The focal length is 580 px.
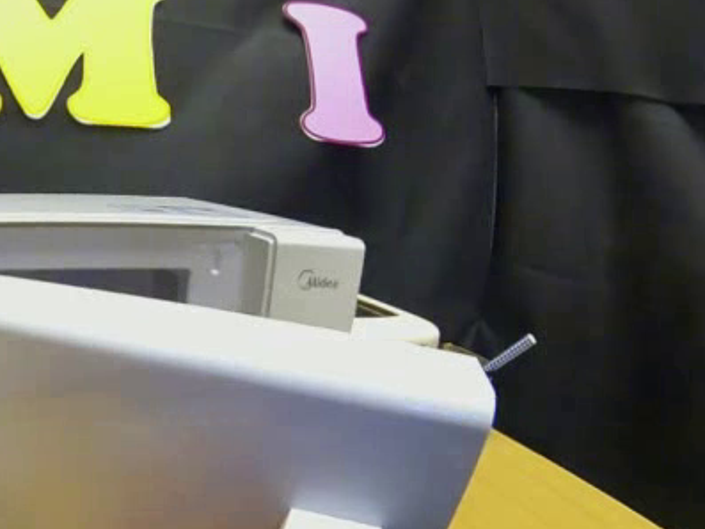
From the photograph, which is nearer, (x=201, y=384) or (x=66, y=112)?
(x=201, y=384)

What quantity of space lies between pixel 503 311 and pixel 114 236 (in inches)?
34.06

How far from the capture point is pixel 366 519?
0.369ft

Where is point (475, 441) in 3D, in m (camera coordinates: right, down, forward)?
(0.027, 0.037, 0.110)

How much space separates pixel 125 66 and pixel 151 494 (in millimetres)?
742

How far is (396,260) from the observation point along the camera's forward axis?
99.7 centimetres

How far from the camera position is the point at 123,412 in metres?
0.108

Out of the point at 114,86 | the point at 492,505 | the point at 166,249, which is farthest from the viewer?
the point at 114,86

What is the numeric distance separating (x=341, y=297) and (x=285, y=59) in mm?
627

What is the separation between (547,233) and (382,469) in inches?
40.06

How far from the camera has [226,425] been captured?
0.109m

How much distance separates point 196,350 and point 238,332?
1.1cm

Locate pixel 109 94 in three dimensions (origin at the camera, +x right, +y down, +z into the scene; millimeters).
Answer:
(-299, -270, 688)

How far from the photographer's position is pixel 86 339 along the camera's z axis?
0.106 metres

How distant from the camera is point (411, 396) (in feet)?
0.360

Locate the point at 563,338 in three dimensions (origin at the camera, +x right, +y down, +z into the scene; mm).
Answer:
(427, 132, 1060)

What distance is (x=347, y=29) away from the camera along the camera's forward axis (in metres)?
0.923

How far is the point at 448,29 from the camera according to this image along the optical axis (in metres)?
1.032

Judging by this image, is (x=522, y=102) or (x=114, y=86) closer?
(x=114, y=86)

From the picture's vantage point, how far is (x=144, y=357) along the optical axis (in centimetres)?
10.6

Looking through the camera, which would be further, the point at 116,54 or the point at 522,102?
the point at 522,102

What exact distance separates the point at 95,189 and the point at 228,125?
0.226m

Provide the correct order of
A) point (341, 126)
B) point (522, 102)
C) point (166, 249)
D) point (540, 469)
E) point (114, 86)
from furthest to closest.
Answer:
point (522, 102), point (341, 126), point (114, 86), point (540, 469), point (166, 249)
